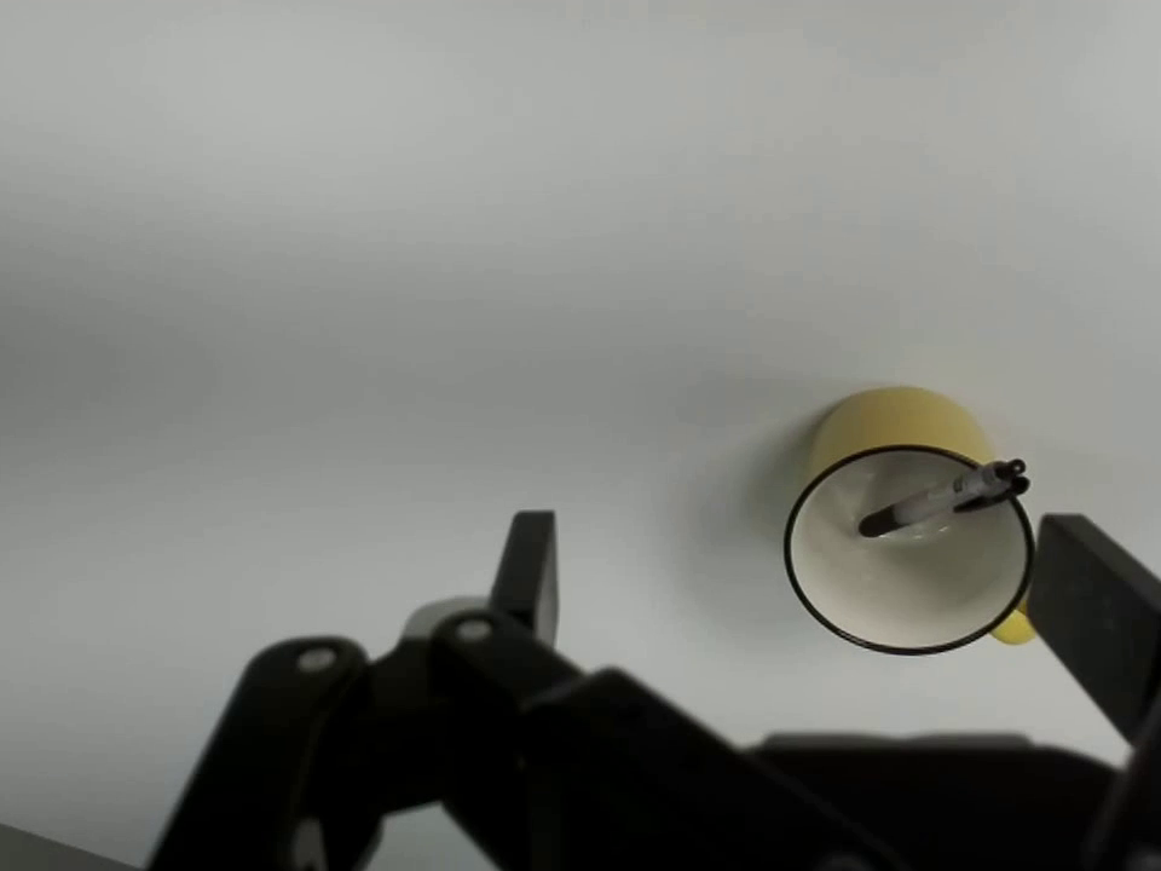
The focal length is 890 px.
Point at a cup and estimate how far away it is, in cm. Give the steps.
Position in the image: (916, 590)
Endpoints: (910, 387), (910, 653)
Size in the image = 653 - 387 = 266 px
True size ≈ 11.8 cm
Depth = focal length × true size / size in the image = 890 × 11.8 / 266 = 39.5 cm
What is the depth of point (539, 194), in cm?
41.5
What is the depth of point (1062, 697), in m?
0.464
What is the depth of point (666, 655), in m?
0.511
